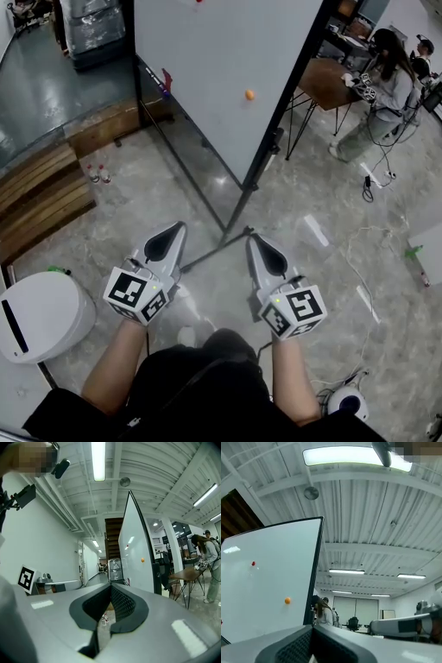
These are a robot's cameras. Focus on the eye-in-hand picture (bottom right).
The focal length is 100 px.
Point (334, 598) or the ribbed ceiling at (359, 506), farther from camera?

point (334, 598)

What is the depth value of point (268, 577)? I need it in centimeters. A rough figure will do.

~46 centimeters

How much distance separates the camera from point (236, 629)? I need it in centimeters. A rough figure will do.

~29 centimeters

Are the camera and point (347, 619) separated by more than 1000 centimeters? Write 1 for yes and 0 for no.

0

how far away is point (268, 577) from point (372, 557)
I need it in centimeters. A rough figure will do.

~309 centimeters

